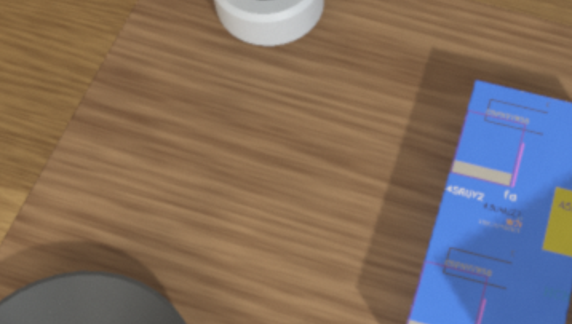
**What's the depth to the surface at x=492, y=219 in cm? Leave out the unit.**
58.0

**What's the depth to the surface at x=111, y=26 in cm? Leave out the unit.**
182.3

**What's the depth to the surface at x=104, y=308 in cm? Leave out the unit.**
60.5

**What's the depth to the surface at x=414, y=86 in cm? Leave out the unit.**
68.1

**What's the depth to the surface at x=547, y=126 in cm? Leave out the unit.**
61.0

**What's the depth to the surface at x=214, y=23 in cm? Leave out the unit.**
72.4

